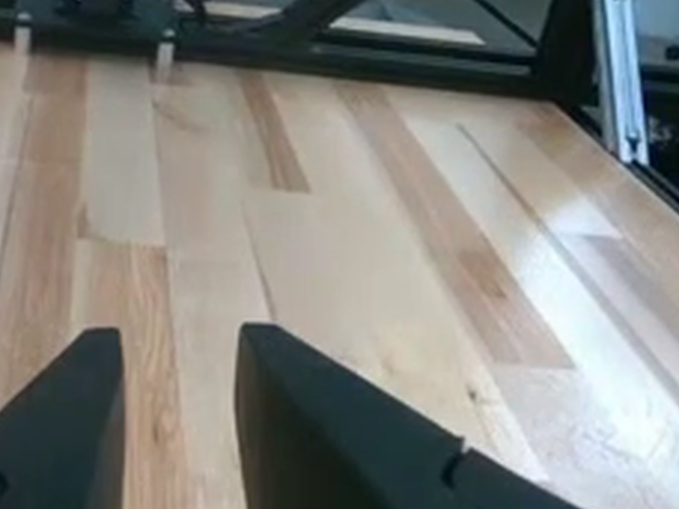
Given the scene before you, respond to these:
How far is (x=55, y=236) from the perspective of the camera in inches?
17.98

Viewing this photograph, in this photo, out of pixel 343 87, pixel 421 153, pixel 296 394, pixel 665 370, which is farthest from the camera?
pixel 343 87

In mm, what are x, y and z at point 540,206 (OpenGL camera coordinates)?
(115, 29, -623)

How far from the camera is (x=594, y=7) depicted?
0.788 m

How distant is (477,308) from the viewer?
49.3 centimetres

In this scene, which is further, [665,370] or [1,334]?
[665,370]

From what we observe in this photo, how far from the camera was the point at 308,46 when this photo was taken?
2.532 ft

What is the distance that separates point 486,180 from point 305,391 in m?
0.568

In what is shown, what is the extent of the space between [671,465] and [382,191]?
0.234 m

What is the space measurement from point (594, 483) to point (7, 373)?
0.729ft

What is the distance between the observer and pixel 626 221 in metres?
0.632

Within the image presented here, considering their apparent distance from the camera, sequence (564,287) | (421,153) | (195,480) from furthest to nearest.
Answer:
(421,153) → (564,287) → (195,480)

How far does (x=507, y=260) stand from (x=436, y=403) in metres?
0.152

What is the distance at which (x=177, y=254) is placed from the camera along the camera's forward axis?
47.0 cm

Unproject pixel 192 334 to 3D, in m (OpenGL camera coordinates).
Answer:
(-0.063, -0.034, -0.412)

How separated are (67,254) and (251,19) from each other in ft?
1.248

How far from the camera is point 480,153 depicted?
2.243 feet

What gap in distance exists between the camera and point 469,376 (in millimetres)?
437

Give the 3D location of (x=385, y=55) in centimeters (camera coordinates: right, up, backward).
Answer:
(3.4, 15.9, -79.0)

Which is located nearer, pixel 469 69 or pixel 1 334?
pixel 1 334

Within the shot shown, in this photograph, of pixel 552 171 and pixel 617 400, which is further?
pixel 552 171

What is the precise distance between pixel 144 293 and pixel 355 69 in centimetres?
39.5

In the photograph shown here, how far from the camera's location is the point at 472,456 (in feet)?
0.257
